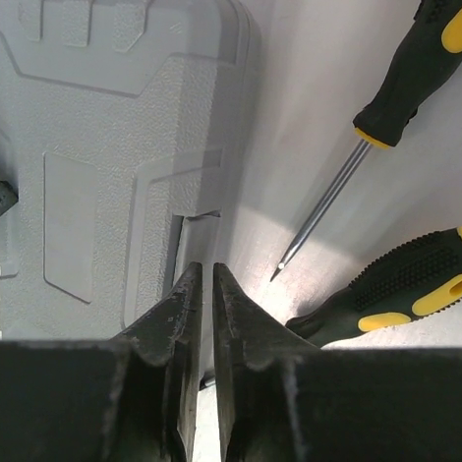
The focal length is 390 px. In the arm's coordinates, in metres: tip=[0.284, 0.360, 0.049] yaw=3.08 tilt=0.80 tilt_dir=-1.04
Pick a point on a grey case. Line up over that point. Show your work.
Grey case: pixel (123, 87)
Spot straight below the gripper: (246, 243)
Error right in the image ≈ -0.032 m
Error up in the image ≈ 0.068 m
Image right, in the arm's axes = (cos(yaw), sin(yaw)) = (cos(3.08), sin(3.08)) = (-0.998, 0.062)
Image up, in the arm's axes = (-sin(yaw), cos(yaw)) = (-0.062, -0.998)
Move = error right · image right + error up · image up = -0.032 · (-0.998, 0.062) + 0.068 · (-0.062, -0.998) = (0.028, -0.070) m
Goal = tip + move = (0.284, 0.360) + (0.028, -0.070) = (0.312, 0.290) m
Distance to move = √(0.028² + (-0.070)²) = 0.075 m
Already lined up (within 0.02 m)? 0.075 ≥ 0.02, so no
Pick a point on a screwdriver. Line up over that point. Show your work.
Screwdriver: pixel (425, 275)
Spot straight below the gripper: (246, 243)
Error right in the image ≈ 0.075 m
Error up in the image ≈ 0.006 m (as if seen from straight overhead; perspective puts the point's pixel below the landing spot)
Image right, in the arm's axes = (cos(yaw), sin(yaw)) = (cos(3.08), sin(3.08)) = (-0.998, 0.062)
Image up, in the arm's axes = (-sin(yaw), cos(yaw)) = (-0.062, -0.998)
Move = error right · image right + error up · image up = 0.075 · (-0.998, 0.062) + 0.006 · (-0.062, -0.998) = (-0.075, -0.001) m
Goal = tip + move = (0.284, 0.360) + (-0.075, -0.001) = (0.209, 0.359) m
Distance to move = √((-0.075)² + (-0.001)²) = 0.075 m
Already lined up (within 0.02 m)? 0.075 ≥ 0.02, so no
